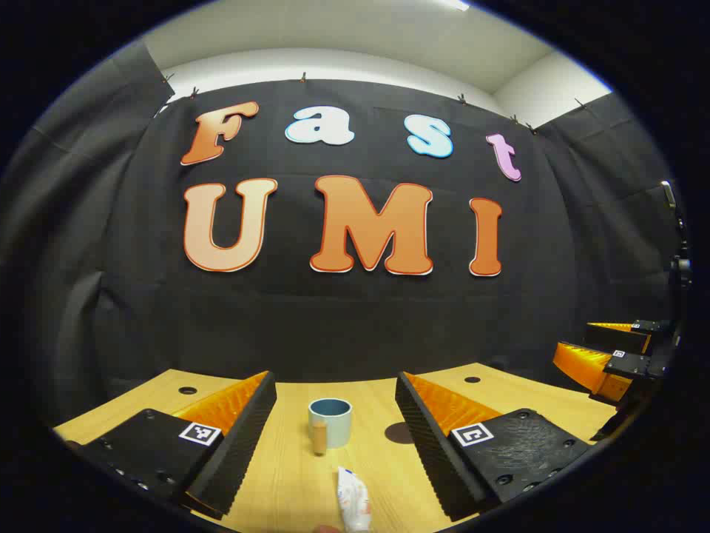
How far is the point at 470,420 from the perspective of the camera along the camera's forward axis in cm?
7.2

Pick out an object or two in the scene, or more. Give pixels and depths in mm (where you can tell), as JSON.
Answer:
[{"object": "white toothpaste tube", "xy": [353, 500]}, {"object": "wooden desktop", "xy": [295, 481]}, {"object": "dark round coaster", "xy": [399, 433], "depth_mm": 352}, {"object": "pale blue cup", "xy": [330, 422], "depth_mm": 296}]

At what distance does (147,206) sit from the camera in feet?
1.944

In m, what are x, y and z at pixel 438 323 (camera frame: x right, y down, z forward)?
(0.261, 0.196, 0.685)

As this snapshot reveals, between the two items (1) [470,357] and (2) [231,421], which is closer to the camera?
(2) [231,421]

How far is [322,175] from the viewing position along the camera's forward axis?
699 millimetres

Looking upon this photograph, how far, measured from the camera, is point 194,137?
2.077 ft

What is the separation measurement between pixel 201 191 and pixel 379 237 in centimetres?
61.0

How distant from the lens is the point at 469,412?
7.8 cm

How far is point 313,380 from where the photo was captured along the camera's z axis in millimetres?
656

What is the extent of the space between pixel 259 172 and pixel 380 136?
1.480 ft

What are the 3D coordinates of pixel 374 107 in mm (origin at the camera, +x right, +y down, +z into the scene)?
(98, -715, 742)

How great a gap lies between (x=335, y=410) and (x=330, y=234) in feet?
1.696

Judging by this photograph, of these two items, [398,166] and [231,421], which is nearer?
[231,421]

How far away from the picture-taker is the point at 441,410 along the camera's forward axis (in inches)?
3.36

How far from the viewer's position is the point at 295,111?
27.65 inches

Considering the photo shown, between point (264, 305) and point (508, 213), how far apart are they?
937 mm
